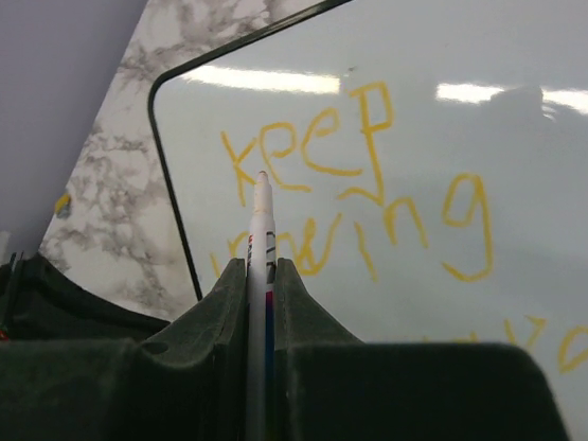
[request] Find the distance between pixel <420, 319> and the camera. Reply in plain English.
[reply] Around 24.1 centimetres.
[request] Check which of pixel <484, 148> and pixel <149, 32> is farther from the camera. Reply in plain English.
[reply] I think pixel <149, 32>.
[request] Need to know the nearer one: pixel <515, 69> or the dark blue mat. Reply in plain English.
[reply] There isn't a dark blue mat in this view.
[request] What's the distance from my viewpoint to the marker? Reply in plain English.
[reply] 15.5 centimetres, roughly.
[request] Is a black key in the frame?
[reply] no
